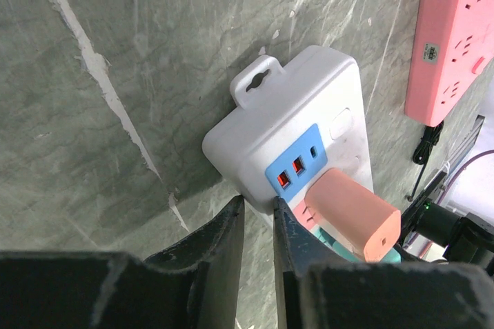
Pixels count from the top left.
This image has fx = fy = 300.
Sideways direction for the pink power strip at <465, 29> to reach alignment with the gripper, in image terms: left.
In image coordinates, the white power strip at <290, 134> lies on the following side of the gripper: right.
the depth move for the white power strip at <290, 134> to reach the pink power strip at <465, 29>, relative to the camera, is farther
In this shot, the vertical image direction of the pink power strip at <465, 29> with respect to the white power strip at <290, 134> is up.
